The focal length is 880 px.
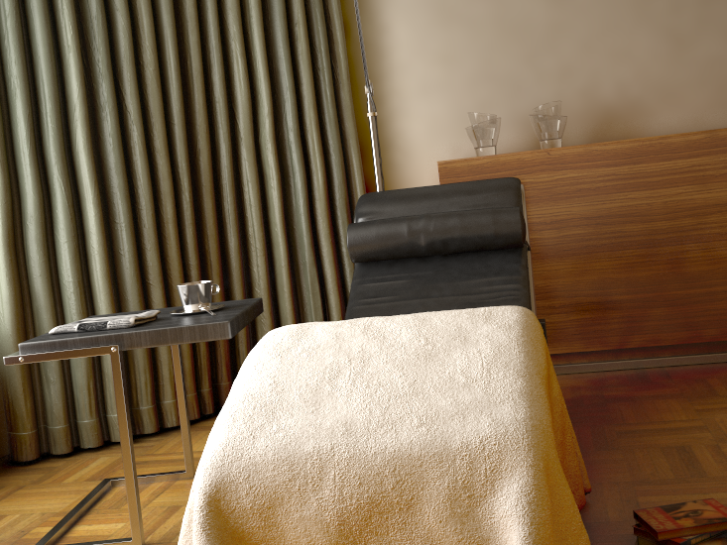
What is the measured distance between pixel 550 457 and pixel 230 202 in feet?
7.50

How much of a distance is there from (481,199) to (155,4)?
4.85 feet

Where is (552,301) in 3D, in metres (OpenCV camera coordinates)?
(0.75, 0.11, 3.45)

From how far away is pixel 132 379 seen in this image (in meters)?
3.23

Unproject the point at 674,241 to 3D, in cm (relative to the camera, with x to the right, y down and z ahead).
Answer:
(120, -12, 334)

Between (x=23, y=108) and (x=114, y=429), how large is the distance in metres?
1.16

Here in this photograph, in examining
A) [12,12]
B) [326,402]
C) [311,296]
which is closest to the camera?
[326,402]

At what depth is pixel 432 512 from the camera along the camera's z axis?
56.3 inches

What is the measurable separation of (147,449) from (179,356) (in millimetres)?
597

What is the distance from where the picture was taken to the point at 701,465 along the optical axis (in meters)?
2.25

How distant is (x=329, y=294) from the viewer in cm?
368

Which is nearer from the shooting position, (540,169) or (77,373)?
(77,373)

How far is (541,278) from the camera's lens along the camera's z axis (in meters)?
3.45

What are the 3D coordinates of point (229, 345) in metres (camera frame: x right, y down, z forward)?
(-0.54, 0.29, 3.61)

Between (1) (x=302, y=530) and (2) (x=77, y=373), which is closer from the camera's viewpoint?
(1) (x=302, y=530)

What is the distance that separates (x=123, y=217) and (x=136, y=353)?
0.49 m

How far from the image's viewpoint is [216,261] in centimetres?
347

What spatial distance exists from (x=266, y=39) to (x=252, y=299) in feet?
4.79

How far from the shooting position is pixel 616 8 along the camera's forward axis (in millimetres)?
3702

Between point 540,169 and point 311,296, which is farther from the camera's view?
point 311,296

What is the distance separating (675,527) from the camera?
1698 millimetres

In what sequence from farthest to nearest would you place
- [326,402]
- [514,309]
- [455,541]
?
1. [514,309]
2. [326,402]
3. [455,541]

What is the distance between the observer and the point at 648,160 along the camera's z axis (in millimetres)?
3325
